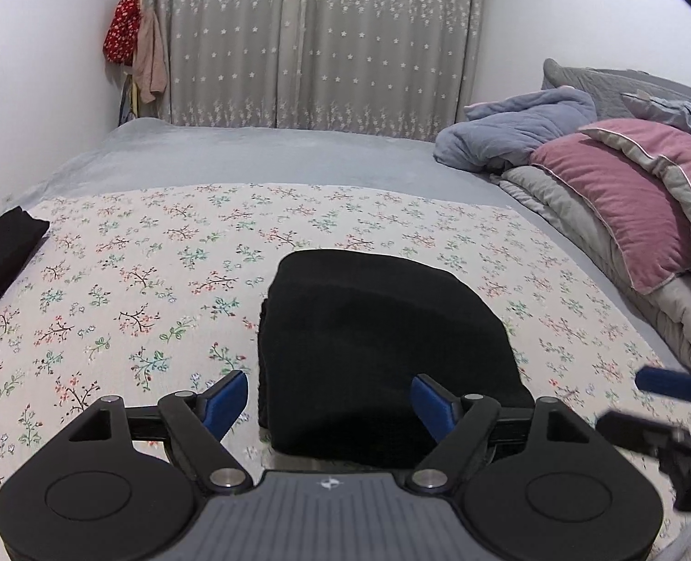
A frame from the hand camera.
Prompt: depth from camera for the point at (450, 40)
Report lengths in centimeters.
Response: The estimated depth of the point at (450, 40) from the camera is 191.9 cm.

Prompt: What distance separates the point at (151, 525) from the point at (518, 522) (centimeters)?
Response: The point at (151, 525) and the point at (518, 522) are 6.4 cm apart.

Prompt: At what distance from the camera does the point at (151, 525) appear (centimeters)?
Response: From where the picture was taken, the point at (151, 525) is about 4.0 cm away.

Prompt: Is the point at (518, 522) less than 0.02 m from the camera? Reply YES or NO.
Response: NO

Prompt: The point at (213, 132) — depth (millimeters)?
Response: In this image, the depth of the point at (213, 132) is roughly 1155 mm.

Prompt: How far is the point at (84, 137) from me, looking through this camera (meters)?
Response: From where the picture was taken, the point at (84, 137) is about 1.511 m away.

